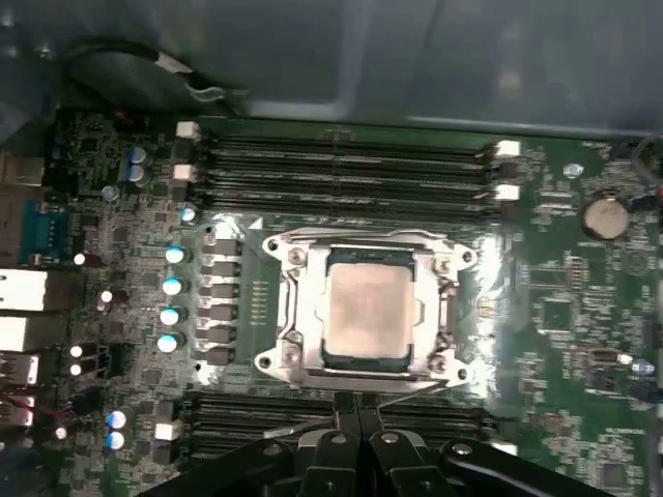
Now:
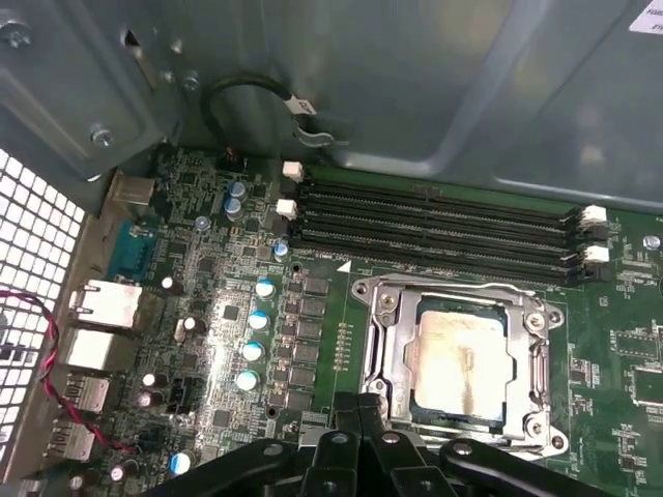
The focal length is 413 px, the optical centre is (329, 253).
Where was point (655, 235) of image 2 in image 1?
[576, 163]
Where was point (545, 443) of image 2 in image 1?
[450, 377]
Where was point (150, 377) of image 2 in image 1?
[77, 348]
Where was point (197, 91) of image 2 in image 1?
[55, 60]
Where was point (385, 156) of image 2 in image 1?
[290, 102]
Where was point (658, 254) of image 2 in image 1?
[579, 182]
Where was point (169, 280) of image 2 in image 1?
[81, 256]
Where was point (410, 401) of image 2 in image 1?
[322, 349]
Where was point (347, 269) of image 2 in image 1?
[259, 226]
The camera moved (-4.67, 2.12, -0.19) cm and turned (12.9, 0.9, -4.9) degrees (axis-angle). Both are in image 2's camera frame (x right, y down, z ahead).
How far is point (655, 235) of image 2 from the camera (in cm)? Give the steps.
In image 1: (576, 163)
Lens distortion: small
Without the rotation = (576, 163) rotated by (-12.9, -0.9, 4.9) degrees = (566, 278)
Disparity in x = 566 - 655 = -89 px
Pixels from centre = 566 - 329 = 237 px
Depth = (focal length * move right - pixels from centre * move ahead) / disparity = (413 * (-4.67) - 237 * (-0.19)) / (-89) = (-1928.71 - (-45.03)) / (-89) = -1883.68 / (-89) = 21.2 cm
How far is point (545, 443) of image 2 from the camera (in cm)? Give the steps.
In image 1: (450, 377)
Lens distortion: small
Without the rotation = (450, 377) rotated by (-12.9, -0.9, 4.9) degrees = (439, 498)
Disparity in x = 439 - 545 = -106 px
Pixels from centre = 439 - 329 = 110 px
Depth = (focal length * move right - pixels from centre * move ahead) / disparity = (413 * (-4.67) - 110 * (-0.19)) / (-106) = (-1928.71 - (-20.9)) / (-106) = -1907.81 / (-106) = 18.0 cm
